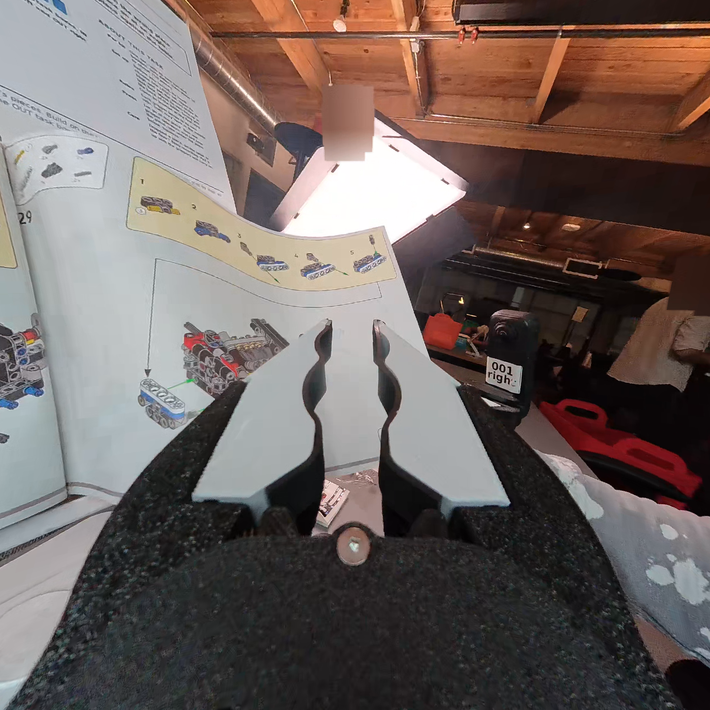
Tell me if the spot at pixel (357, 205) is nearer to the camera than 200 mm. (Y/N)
N

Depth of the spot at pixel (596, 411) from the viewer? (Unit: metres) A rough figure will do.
Roughly 1.23 m.

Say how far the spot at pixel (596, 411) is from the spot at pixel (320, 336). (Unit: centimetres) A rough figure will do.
Straight line: 152 cm.

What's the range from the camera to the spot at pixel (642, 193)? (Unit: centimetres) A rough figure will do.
About 316 cm from the camera.

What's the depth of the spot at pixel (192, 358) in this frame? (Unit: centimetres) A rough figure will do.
21 cm, roughly.

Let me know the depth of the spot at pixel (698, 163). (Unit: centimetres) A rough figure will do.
286 cm.

